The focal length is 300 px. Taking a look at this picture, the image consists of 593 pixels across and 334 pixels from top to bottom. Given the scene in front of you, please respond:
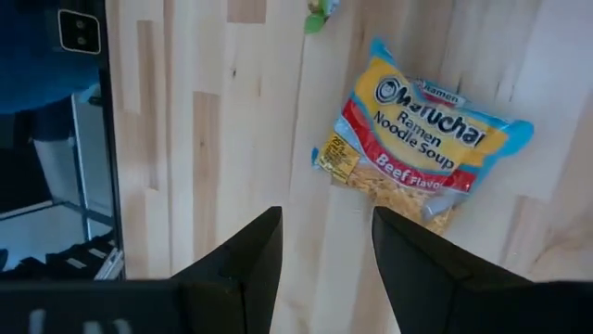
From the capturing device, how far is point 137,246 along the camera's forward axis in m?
0.445

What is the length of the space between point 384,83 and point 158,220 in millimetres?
346

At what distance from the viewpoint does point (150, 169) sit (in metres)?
0.396

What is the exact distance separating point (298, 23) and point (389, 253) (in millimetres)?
248

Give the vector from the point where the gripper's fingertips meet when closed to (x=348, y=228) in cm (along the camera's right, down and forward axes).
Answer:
(4.0, 4.3, 19.6)

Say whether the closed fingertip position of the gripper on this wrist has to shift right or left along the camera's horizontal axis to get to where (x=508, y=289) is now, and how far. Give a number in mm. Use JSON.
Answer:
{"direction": "right", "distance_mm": 21}

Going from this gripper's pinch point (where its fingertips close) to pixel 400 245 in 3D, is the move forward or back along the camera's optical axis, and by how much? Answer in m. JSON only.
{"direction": "back", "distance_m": 0.028}

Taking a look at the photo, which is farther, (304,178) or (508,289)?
(304,178)

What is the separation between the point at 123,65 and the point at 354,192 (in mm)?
322

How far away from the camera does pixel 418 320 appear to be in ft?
0.238

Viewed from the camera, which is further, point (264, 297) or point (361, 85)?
point (361, 85)

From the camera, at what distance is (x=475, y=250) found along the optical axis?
0.262 meters

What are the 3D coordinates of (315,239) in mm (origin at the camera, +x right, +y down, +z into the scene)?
(18, 77, 324)

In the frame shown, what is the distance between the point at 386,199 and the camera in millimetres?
245

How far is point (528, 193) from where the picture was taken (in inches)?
9.29

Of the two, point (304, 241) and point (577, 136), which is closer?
point (577, 136)

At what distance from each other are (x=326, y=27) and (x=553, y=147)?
20.5 cm

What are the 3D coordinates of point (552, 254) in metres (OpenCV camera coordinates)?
(0.205, 0.070, 0.239)

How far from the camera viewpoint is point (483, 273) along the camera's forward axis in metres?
0.060

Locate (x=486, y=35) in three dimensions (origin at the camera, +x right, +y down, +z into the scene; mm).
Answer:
(141, -100, 223)

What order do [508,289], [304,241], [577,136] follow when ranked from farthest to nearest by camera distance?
[304,241] > [577,136] > [508,289]

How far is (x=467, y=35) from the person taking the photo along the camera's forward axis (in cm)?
22.8

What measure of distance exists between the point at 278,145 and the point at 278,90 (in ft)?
0.183

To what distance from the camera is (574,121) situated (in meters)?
0.214

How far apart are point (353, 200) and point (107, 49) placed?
1.177 ft

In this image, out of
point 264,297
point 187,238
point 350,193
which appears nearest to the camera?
point 264,297

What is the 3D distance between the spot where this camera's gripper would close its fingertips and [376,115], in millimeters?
143
